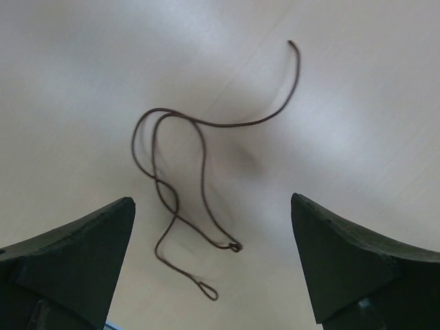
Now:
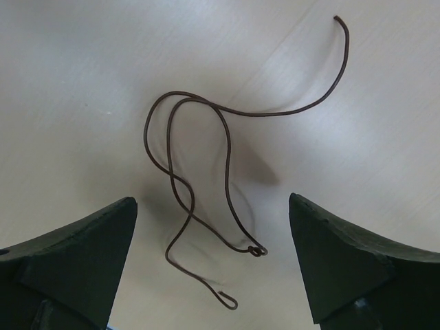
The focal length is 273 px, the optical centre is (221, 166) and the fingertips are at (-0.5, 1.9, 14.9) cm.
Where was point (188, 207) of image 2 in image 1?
[172, 208]
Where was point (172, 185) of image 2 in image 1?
[157, 190]
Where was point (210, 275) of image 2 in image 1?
[197, 271]
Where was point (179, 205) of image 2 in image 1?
[165, 207]
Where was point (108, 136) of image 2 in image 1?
[102, 147]
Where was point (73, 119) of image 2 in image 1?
[73, 134]
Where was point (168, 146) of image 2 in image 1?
[153, 154]
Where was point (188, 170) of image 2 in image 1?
[172, 175]
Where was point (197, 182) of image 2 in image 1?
[181, 185]
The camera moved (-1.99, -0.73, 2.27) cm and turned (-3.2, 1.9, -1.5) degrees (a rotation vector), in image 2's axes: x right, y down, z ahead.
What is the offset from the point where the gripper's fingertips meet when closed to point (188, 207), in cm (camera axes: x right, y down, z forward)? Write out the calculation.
In image 1: (172, 208)
Lens distortion: small
With the camera's turn undone = (172, 208) rotated by (3.2, -1.9, 1.5) degrees = (162, 191)
Shift in x = 162 - 188 = -26 px
Pixels from centre = 162 - 221 = -59 px
Depth = (focal length * move right - pixels from centre * move ahead) / shift = (273 * (-1.99) - (-59) * 2.27) / (-26) = (-543.27 - (-133.93)) / (-26) = -409.34 / (-26) = 15.7 cm
Right of the camera = (x - centre x) * depth / focal length = (188 - 221) * 15.7 / 273 = -1.9 cm
Down from the camera = (y - centre y) * depth / focal length = (207 - 166) * 15.7 / 273 = 2.4 cm
Offset = (right, down, depth) - fingertips = (-1.9, 2.4, 15.7) - (-0.5, 1.9, 14.9) = (-1.4, 0.5, 0.8) cm
Between the fingers? yes
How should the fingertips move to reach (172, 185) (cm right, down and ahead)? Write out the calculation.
In image 1: (157, 190)
Lens distortion: small
With the camera's turn undone = (157, 190) rotated by (3.2, -1.9, 1.5) degrees = (147, 173)
Shift in x = 147 - 172 = -25 px
Pixels from centre = 147 - 221 = -74 px
Depth = (focal length * move right - pixels from centre * move ahead) / shift = (273 * (-1.99) - (-74) * 2.27) / (-25) = (-543.27 - (-167.98)) / (-25) = -375.29 / (-25) = 15.0 cm
Right of the camera = (x - centre x) * depth / focal length = (172 - 221) * 15.0 / 273 = -2.7 cm
Down from the camera = (y - centre y) * depth / focal length = (185 - 166) * 15.0 / 273 = 1.0 cm
Offset = (right, down, depth) - fingertips = (-2.7, 1.0, 15.0) - (-0.5, 1.9, 14.9) = (-2.2, -0.9, 0.1) cm
Between the fingers? maybe
